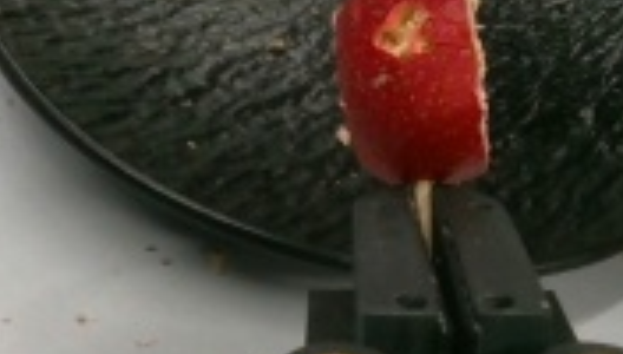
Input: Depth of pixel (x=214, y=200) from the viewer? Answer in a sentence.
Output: From the lens, pixel (x=214, y=200) is about 15.2 cm away.
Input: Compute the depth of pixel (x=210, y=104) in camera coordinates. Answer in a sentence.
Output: Pixel (x=210, y=104) lies at roughly 18.2 cm from the camera.
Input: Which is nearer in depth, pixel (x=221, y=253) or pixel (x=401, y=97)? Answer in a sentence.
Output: Between pixel (x=221, y=253) and pixel (x=401, y=97), the lens is nearest to pixel (x=401, y=97).
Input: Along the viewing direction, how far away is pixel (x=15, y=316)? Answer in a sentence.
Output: The distance between the camera and pixel (x=15, y=316) comes out to 15.1 cm.
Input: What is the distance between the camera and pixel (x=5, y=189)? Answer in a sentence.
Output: Seen from the camera, pixel (x=5, y=189) lies at a depth of 17.0 cm.
